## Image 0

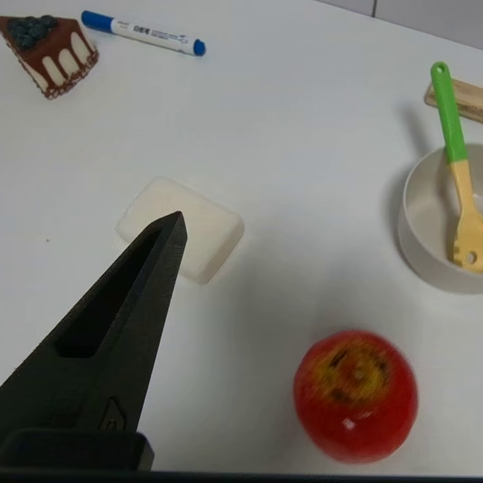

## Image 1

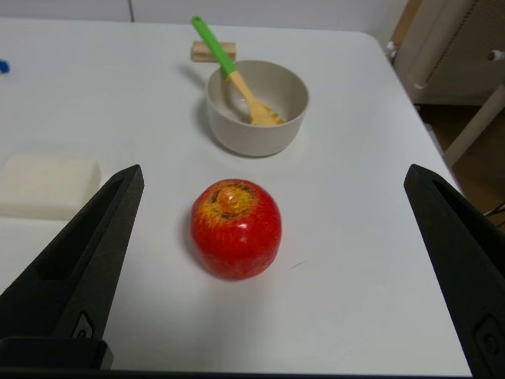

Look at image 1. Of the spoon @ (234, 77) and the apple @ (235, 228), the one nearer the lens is the apple.
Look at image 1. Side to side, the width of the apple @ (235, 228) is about 72 millimetres.
